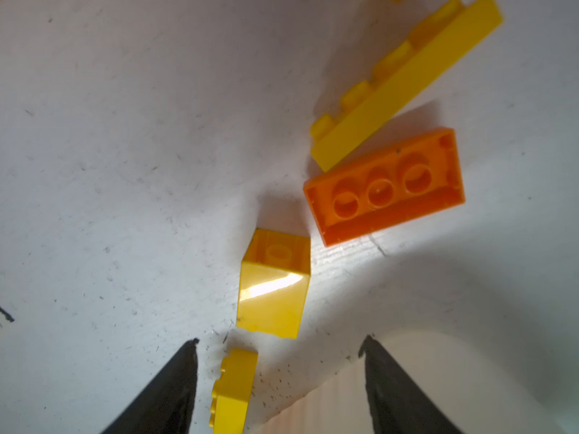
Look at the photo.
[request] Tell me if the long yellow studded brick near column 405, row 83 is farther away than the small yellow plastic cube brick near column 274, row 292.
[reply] No
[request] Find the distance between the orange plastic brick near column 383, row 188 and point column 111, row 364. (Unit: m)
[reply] About 0.242 m
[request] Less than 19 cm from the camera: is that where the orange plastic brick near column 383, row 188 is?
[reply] Yes
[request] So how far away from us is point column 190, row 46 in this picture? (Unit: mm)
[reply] About 105 mm
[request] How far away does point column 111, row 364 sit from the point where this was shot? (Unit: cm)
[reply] About 19.7 cm
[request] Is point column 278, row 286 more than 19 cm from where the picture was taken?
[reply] No
